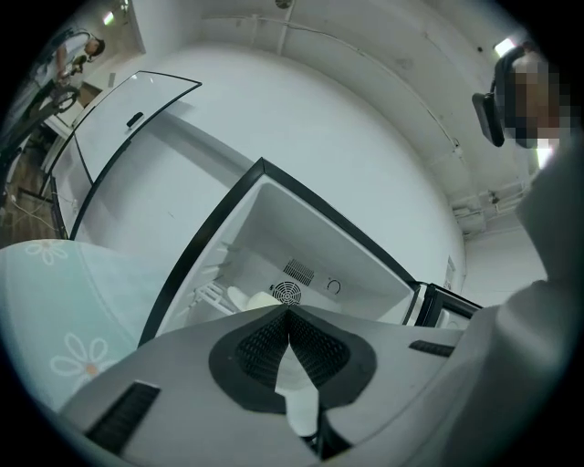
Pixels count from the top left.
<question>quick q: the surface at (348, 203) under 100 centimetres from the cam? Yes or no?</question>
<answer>yes</answer>
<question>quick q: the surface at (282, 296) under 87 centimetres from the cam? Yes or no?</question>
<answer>yes</answer>
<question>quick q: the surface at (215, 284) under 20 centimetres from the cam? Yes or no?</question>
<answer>no</answer>
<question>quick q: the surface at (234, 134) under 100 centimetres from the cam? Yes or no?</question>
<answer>yes</answer>
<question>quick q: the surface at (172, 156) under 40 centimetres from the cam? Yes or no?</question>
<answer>no</answer>
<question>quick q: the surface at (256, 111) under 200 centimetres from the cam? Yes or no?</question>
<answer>yes</answer>
